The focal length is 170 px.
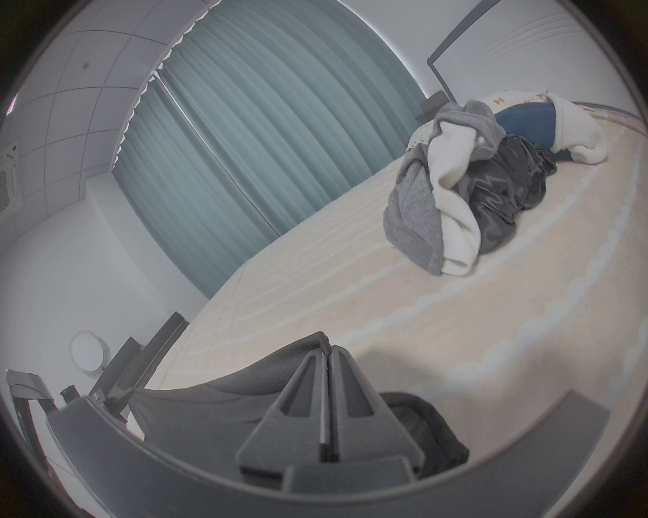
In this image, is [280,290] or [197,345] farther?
[197,345]

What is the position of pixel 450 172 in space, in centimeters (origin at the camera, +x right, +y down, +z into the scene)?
(11.7, -8.0, 12.9)

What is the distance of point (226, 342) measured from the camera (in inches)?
14.27

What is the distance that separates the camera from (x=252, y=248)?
1736 mm

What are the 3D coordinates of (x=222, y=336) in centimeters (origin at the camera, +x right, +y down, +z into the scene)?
(-27.0, 20.7, 40.5)

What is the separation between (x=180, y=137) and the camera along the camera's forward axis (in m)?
1.185

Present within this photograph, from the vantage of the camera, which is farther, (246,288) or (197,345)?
(246,288)

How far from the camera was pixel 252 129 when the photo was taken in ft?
3.885

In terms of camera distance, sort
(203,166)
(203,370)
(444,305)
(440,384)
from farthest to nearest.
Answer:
(203,166) > (203,370) > (444,305) > (440,384)

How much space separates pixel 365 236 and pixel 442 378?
0.289m

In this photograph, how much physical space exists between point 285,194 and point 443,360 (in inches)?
60.68

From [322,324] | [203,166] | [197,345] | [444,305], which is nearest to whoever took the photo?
[444,305]

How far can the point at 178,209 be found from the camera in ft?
5.138

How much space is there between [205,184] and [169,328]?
1747 mm

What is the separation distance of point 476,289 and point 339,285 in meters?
0.186

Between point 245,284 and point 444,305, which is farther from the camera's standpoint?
point 245,284

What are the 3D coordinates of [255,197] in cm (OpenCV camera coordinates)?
(-61.7, -55.5, 147.0)

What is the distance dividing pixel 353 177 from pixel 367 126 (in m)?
0.430

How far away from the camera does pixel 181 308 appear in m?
1.861

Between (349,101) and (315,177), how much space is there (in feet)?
2.249

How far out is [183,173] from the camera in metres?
1.367

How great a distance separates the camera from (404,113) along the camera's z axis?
3.527 feet

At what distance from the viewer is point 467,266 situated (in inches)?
5.34
